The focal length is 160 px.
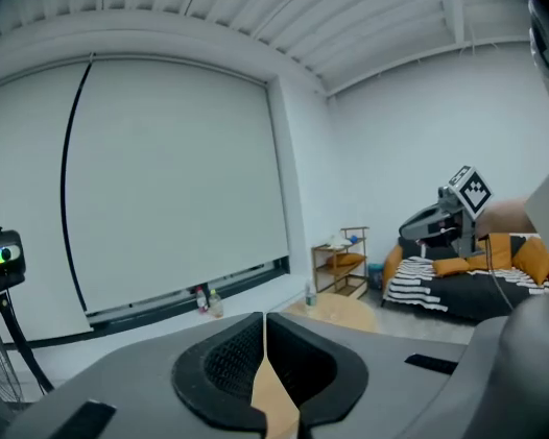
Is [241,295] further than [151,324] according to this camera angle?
Yes

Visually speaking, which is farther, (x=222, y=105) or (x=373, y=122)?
(x=373, y=122)

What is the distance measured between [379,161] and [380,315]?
174.7 cm

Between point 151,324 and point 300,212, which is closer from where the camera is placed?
point 151,324

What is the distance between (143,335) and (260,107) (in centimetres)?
225.0

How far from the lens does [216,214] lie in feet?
3.753

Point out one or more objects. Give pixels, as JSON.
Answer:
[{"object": "tabletop", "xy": [273, 408]}]

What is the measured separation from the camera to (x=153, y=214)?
0.856 metres

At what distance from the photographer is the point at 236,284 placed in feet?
4.554

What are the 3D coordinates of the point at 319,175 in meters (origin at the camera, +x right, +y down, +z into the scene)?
(0.497, -0.483, 1.702)

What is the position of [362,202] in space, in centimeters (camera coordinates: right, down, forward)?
(116.2, -23.5, 197.6)

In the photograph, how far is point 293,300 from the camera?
3.928 ft

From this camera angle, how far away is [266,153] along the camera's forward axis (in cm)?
151.3

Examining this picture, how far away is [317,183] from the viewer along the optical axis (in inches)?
65.60

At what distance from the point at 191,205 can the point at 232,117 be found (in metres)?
0.896

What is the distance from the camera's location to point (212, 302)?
0.925 m

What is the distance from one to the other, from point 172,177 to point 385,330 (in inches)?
80.91

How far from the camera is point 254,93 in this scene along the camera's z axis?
147.0cm
